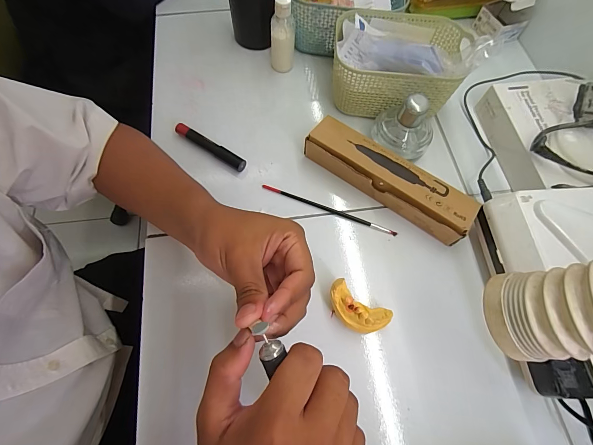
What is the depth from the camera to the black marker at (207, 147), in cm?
41.3
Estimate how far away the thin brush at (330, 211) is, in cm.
38.7
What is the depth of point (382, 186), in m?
0.363
